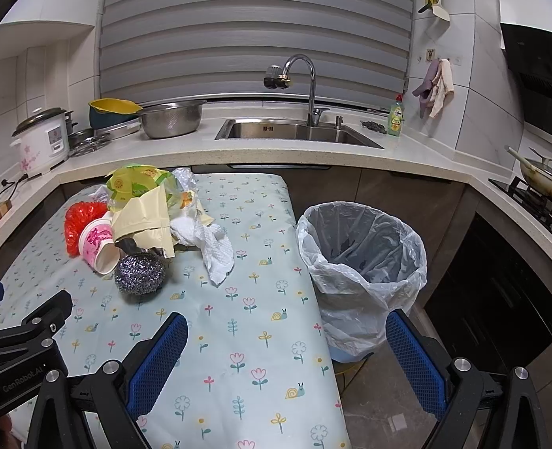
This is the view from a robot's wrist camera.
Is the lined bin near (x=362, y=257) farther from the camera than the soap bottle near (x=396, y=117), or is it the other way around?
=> The soap bottle
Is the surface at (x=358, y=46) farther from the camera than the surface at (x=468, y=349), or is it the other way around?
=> The surface at (x=358, y=46)
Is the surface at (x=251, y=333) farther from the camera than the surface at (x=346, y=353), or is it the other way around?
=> The surface at (x=346, y=353)
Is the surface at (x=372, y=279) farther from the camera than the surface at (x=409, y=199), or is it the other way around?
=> The surface at (x=409, y=199)
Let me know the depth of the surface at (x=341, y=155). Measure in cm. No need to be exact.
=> 67 centimeters
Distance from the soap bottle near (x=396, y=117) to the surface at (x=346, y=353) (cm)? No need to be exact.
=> 112 centimeters
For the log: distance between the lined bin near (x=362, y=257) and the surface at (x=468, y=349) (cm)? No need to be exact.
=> 75 centimeters
